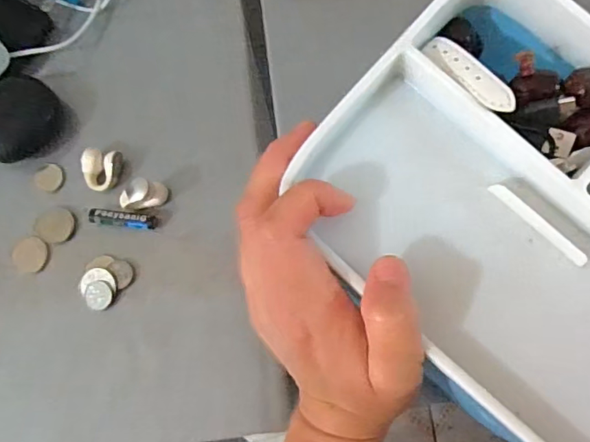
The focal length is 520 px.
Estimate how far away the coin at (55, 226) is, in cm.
34.2
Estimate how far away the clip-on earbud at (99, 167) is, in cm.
34.2
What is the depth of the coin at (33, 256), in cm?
34.0
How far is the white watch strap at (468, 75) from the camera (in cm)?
23.0
